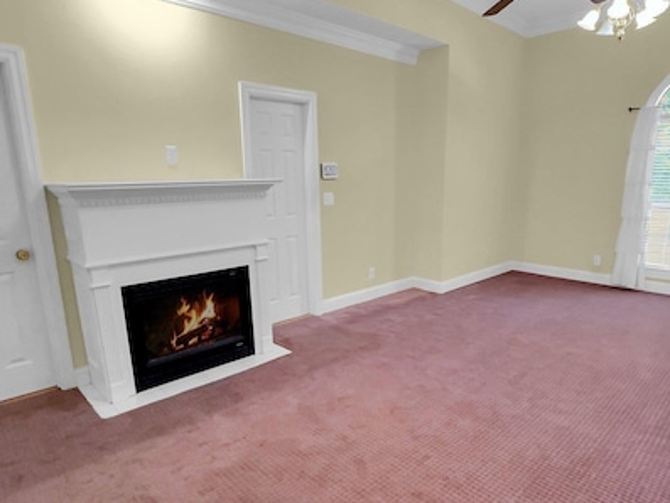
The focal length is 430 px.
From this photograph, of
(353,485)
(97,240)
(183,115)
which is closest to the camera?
(353,485)

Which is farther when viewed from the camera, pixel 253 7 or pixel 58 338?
pixel 253 7

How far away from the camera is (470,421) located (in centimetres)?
236

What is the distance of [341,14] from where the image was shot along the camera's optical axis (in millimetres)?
3602

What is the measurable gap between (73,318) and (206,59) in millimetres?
2063

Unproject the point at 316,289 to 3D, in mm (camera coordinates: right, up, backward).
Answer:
(-168, -398, -4312)

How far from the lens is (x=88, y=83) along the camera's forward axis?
9.40 feet

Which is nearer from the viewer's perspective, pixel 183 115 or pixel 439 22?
pixel 183 115

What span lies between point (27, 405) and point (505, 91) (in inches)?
223

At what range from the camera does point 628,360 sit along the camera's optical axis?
306 centimetres

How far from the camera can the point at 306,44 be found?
390 centimetres

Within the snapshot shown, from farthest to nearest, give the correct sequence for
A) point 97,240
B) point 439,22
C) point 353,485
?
point 439,22 → point 97,240 → point 353,485

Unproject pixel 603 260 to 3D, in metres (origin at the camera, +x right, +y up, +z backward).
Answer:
(3.40, -0.13, -5.15)

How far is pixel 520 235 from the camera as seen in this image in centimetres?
592

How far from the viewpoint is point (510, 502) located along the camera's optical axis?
1743 mm

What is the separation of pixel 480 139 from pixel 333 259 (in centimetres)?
236

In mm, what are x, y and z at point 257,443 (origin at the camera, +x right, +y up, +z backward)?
(-407, -1032, -2257)

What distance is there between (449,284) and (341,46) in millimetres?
2798

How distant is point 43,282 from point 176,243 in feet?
2.74

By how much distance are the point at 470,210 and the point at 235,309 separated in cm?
317

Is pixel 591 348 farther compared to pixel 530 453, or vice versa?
pixel 591 348

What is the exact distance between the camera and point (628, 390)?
103 inches

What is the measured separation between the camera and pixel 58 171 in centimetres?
279
